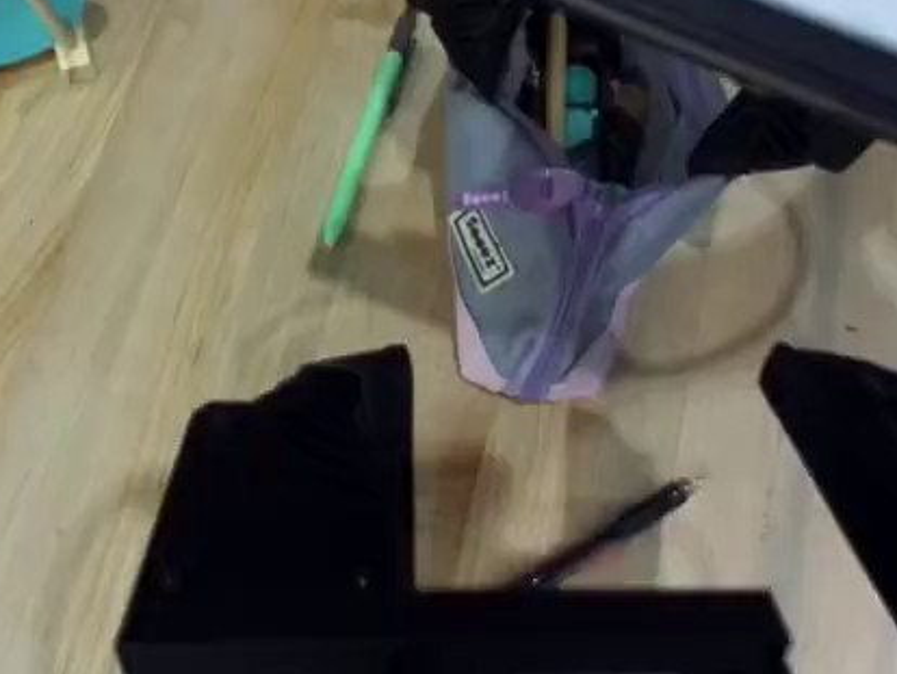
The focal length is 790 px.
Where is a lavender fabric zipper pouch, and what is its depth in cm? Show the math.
Location: (562, 235)
Edge pixels: (447, 216), (696, 216)
Size in pixels = 696 − 447 = 249 px
Actual size ≈ 10.8 cm
Distance from the camera = focal length × actual size ÷ size in pixels = 790 × 10.8 ÷ 249 = 34.3 cm
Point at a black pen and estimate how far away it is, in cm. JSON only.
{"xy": [644, 512], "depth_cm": 36.8}
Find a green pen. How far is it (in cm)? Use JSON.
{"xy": [399, 46], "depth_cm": 42.3}
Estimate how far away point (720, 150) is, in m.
0.32
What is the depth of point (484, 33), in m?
0.30
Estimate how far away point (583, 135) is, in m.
0.39
